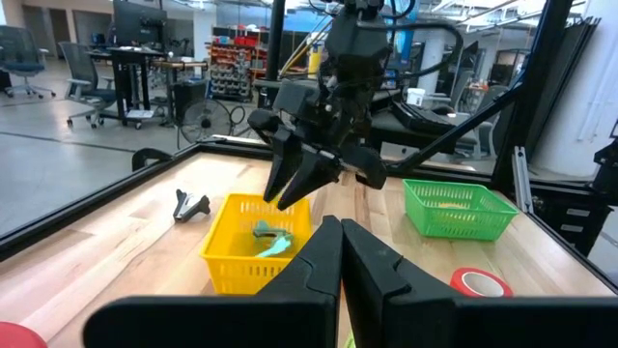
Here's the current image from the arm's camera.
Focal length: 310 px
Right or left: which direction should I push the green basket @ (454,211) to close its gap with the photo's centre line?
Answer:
left
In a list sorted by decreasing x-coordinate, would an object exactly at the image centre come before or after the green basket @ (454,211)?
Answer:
after
